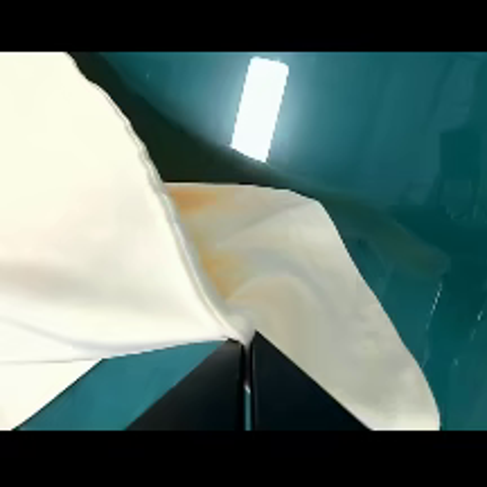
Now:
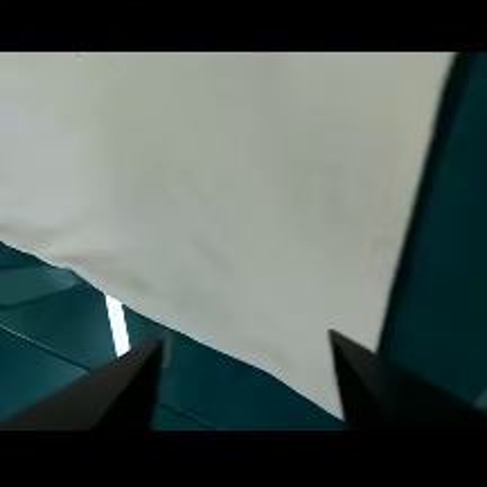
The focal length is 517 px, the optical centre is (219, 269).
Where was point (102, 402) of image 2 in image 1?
on the gripper
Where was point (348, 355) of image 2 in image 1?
on the gripper
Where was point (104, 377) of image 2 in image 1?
on the gripper
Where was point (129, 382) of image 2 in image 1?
on the gripper
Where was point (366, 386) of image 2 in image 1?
on the gripper
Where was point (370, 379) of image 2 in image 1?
on the gripper
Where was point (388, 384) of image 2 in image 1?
on the gripper
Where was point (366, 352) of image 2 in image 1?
on the gripper
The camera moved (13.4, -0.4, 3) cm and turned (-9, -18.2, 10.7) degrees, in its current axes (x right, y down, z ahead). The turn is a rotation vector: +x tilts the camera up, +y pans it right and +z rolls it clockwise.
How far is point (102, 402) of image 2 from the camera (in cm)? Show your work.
Same point in image 1: it moves with the camera, so can't triangulate
Depth by eye ≈ 11.5 cm
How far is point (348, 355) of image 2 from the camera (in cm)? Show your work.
Same point in image 1: it moves with the camera, so can't triangulate
Depth by eye ≈ 15.8 cm
